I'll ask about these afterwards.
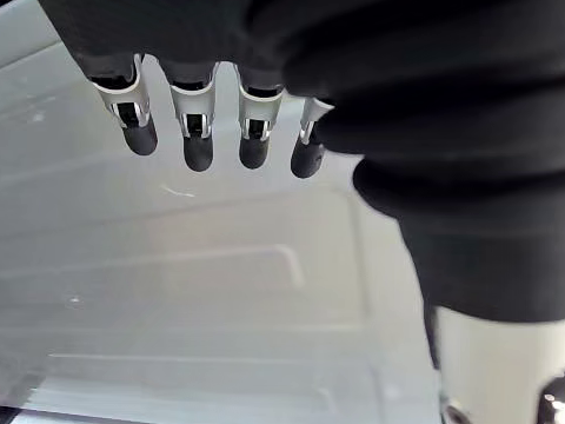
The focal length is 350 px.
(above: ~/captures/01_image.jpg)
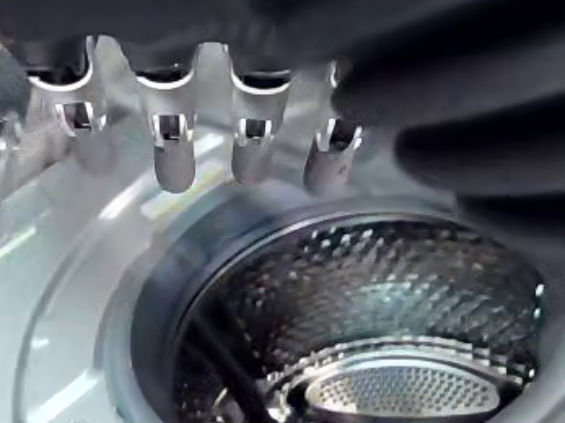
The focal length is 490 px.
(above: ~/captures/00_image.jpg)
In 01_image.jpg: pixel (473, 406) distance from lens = 8.9cm
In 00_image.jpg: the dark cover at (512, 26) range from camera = 5.4cm
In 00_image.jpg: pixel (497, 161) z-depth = 6.5cm
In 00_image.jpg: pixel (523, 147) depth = 6.3cm
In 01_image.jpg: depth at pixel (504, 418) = 8.8cm
